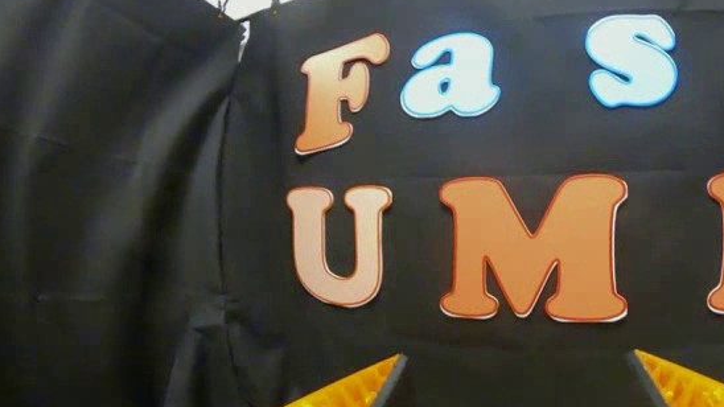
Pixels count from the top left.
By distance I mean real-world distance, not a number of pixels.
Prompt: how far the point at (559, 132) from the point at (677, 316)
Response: About 45.2 centimetres apart.

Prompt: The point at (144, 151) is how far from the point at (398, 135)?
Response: Estimated: 66.9 centimetres.

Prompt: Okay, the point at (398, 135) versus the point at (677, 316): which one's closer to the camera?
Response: The point at (677, 316) is closest.

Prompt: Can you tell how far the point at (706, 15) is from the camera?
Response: Roughly 58.5 centimetres.

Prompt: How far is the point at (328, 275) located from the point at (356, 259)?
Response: About 9.5 centimetres apart.

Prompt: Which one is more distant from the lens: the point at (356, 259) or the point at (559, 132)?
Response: That's the point at (356, 259).

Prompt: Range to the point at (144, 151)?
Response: Looks like 103.0 centimetres.

